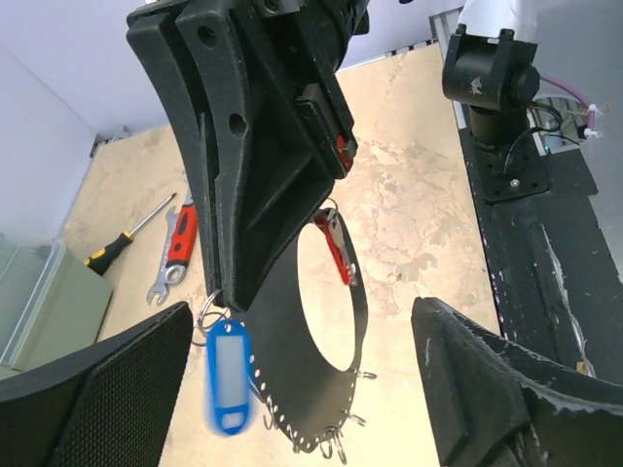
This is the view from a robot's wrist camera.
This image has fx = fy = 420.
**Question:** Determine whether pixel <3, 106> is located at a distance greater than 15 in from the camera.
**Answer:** yes

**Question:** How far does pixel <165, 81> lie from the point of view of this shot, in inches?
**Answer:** 6.8 in

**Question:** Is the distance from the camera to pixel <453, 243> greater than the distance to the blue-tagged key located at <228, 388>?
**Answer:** yes

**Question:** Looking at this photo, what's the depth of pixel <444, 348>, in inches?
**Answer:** 4.6 in

